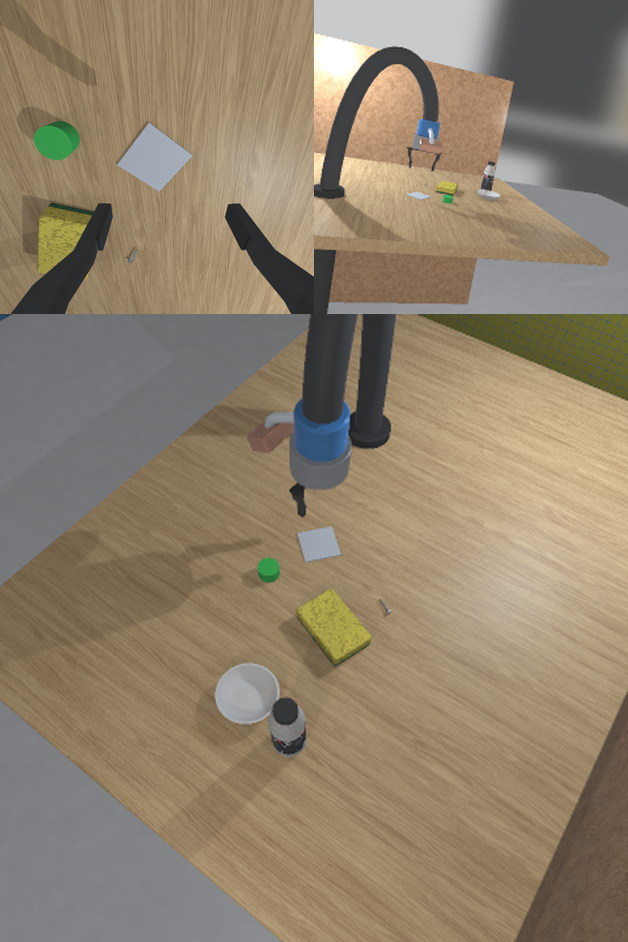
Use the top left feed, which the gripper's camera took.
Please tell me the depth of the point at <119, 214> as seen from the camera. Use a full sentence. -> The depth at the point at <119, 214> is 8.9 inches.
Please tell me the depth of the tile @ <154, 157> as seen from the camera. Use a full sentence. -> The depth at the tile @ <154, 157> is 7.5 inches.
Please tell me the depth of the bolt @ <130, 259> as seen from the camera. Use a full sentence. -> The depth at the bolt @ <130, 259> is 10.1 inches.
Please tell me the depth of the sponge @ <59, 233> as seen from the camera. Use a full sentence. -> The depth at the sponge @ <59, 233> is 8.0 inches.
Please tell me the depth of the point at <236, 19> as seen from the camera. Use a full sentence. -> The depth at the point at <236, 19> is 5.6 inches.
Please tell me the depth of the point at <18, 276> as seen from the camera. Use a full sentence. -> The depth at the point at <18, 276> is 10.8 inches.
